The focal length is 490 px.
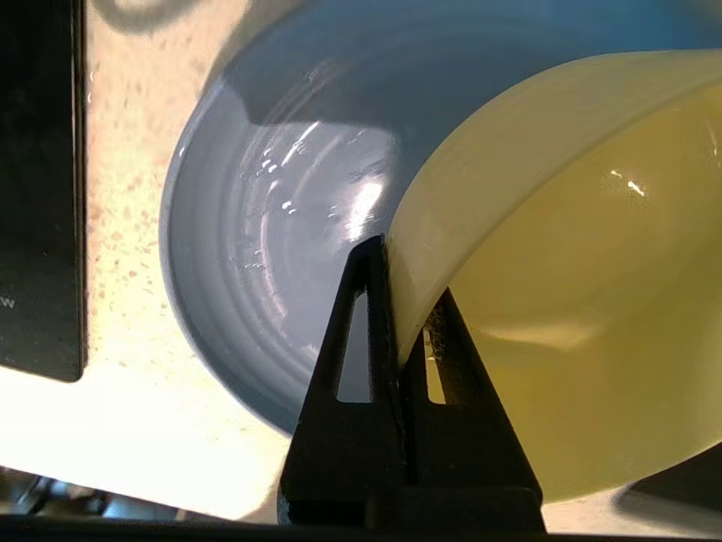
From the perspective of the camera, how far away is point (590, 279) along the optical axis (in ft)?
0.539

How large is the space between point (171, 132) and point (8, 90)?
0.180 feet

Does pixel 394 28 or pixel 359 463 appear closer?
pixel 359 463

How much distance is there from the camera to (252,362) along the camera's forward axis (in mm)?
190

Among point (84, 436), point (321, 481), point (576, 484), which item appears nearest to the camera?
point (321, 481)

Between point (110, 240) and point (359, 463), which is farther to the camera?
point (110, 240)

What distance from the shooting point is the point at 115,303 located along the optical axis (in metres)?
0.202

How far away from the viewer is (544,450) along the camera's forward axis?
0.503 feet

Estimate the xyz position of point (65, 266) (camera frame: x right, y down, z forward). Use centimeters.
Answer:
(-11.8, -0.2, 18.8)

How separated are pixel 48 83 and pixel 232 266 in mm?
86

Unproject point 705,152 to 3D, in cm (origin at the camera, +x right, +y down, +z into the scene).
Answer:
(9.6, -3.3, 13.9)

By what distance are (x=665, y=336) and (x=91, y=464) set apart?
0.856 ft

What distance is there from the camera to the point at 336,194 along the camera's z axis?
0.172 meters

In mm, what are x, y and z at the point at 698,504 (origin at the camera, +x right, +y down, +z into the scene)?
(189, 131, 276)

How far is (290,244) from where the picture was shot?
17.9 cm

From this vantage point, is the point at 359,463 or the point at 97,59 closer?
the point at 359,463

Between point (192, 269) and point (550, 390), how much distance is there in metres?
0.130

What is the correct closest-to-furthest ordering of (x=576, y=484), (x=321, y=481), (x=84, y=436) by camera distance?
(x=321, y=481), (x=576, y=484), (x=84, y=436)

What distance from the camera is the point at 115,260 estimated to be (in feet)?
0.626

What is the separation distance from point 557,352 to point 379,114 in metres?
0.100

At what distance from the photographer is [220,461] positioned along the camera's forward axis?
241 mm

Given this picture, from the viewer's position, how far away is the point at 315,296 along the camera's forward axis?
0.620ft

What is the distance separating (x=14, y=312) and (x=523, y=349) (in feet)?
0.662
